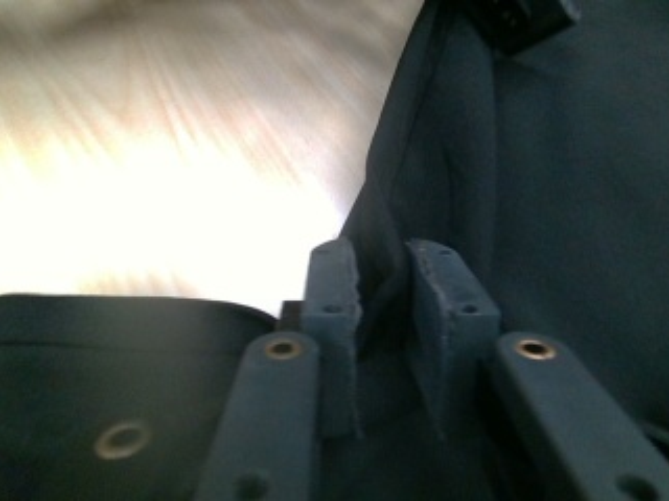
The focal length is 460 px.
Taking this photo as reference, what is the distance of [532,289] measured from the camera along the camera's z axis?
0.412 feet

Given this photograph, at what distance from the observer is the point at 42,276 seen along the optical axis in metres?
0.13

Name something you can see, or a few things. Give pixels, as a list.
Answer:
- tabletop (107, 157)

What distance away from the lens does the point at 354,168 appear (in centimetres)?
15.3

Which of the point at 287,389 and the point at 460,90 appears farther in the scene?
the point at 460,90

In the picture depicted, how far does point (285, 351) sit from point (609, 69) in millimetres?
178

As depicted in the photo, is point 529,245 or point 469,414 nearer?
point 469,414

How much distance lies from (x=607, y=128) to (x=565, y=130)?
1.5cm

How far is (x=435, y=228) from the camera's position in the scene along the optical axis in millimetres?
128

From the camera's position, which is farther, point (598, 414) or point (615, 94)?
point (615, 94)

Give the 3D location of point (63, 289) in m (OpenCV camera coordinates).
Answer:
(-0.079, 0.011, 0.133)

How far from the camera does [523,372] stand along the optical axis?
0.07m

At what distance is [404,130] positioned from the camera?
0.458 ft

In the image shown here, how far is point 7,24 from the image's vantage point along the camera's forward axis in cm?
17.6

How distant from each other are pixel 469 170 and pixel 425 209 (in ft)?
0.07

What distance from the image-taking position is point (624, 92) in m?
0.17

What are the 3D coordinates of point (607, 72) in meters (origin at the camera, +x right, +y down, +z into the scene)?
(0.106, -0.070, 0.175)

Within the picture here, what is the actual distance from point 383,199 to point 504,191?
50 millimetres
